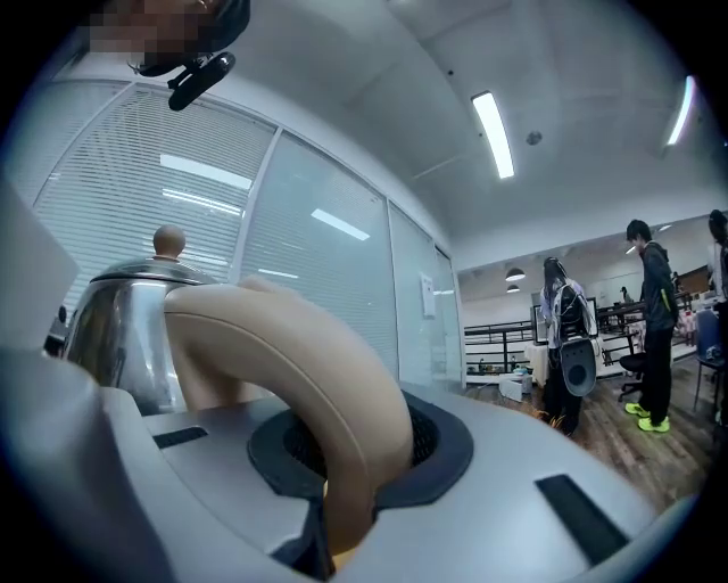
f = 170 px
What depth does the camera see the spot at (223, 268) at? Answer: The range from the camera to the spot at (223, 268) is 56.6 centimetres.
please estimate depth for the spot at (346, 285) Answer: Judging by eye, the spot at (346, 285) is 101.3 centimetres from the camera.
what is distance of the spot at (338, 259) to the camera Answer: The camera depth at the spot at (338, 259) is 100.4 centimetres.
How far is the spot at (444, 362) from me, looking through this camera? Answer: Seen from the camera, the spot at (444, 362) lies at a depth of 195.7 centimetres.
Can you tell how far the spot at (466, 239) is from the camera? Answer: The camera sees the spot at (466, 239) at a depth of 306.4 centimetres.
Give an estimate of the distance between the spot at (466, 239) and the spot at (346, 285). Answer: The distance from the spot at (466, 239) to the spot at (346, 285) is 314.4 centimetres.
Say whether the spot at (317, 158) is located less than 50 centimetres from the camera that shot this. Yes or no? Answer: No.
